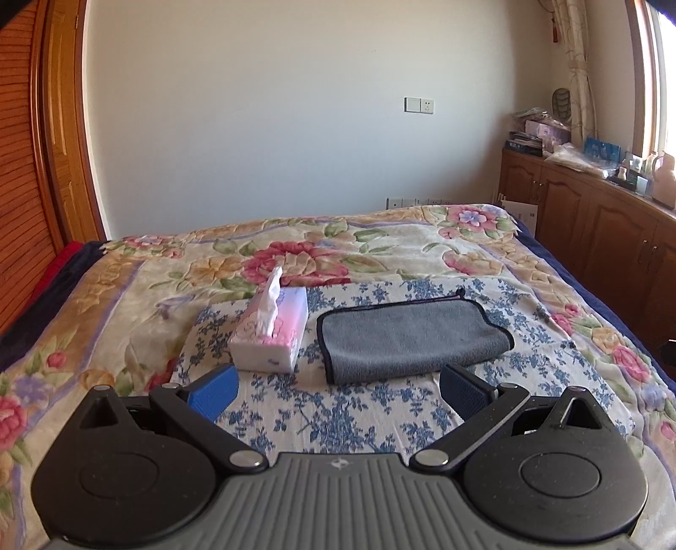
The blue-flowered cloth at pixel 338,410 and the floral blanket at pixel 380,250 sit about 55.5 centimetres from each other.
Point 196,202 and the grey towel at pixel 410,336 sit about 157.6 centimetres from each other.
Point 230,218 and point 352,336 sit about 146.4 centimetres from each other.
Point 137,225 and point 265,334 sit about 172.8 centimetres from each other.
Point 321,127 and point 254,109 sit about 37.6 centimetres from each other.
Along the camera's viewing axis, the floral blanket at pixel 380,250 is 85.5 centimetres out.
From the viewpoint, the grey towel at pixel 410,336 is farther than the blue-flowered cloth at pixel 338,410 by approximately 11.8 centimetres.
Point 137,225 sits 161.6 centimetres from the camera.
